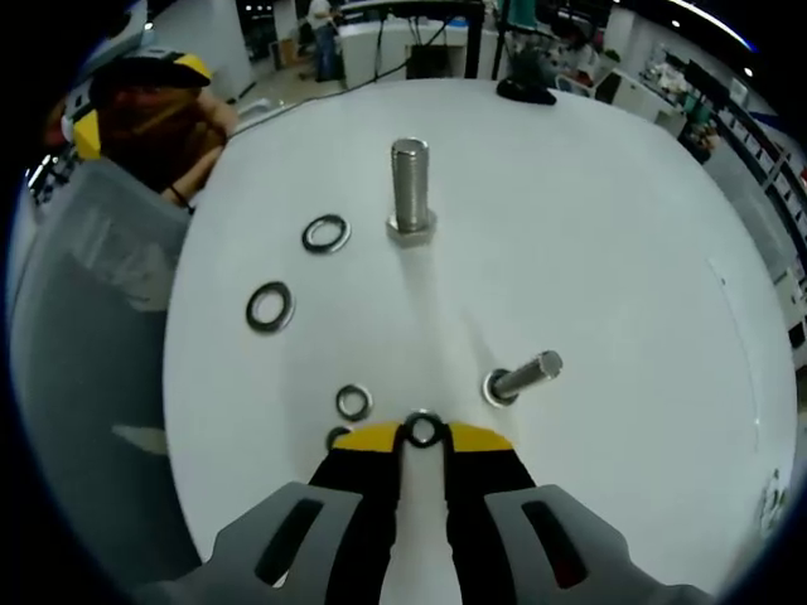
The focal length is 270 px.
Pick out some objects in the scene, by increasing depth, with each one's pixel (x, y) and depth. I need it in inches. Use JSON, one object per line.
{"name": "silver metal bolt", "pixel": [501, 387], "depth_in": 4.5}
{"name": "silver metal bolt", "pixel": [411, 224], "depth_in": 6.2}

